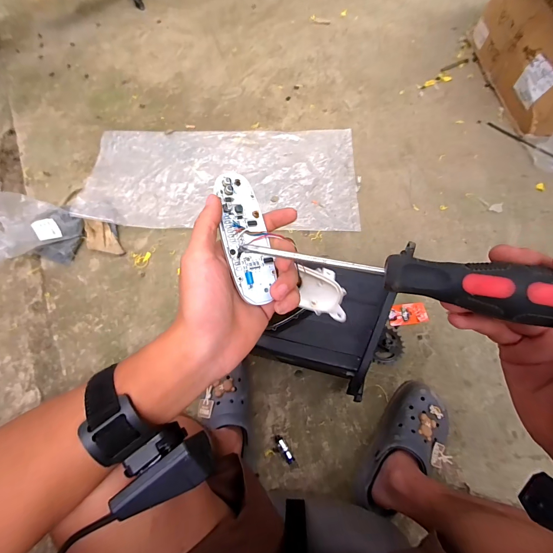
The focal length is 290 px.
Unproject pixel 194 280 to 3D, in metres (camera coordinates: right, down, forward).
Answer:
(-0.057, 0.003, 0.199)

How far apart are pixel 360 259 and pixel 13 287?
3.000 feet

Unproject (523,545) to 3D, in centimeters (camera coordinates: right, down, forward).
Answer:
(25.1, 27.4, 31.1)

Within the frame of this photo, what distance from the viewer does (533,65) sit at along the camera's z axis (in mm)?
841

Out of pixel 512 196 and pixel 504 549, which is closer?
pixel 504 549

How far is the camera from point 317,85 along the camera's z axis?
3.337 feet

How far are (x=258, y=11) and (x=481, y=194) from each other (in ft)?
3.642

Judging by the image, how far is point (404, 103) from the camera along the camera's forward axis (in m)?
0.975

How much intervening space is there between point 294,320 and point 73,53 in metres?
1.337

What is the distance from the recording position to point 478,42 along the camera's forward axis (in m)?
1.038

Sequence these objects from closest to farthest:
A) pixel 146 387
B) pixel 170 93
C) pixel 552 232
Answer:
1. pixel 146 387
2. pixel 552 232
3. pixel 170 93

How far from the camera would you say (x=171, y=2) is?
1.209 metres

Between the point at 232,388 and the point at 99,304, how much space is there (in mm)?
408

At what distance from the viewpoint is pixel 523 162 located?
34.22 inches

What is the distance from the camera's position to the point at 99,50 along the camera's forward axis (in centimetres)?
108.9

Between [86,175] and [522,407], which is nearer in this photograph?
[522,407]

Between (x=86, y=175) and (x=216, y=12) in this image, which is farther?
(x=216, y=12)

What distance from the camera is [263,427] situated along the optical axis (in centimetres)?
64.1

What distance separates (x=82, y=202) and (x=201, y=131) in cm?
42.0

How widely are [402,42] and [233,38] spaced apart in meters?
0.650

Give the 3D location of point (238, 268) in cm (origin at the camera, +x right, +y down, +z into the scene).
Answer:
(-3.1, -0.6, 23.5)

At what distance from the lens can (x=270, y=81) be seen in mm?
1018

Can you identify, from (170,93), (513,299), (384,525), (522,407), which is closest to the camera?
(513,299)
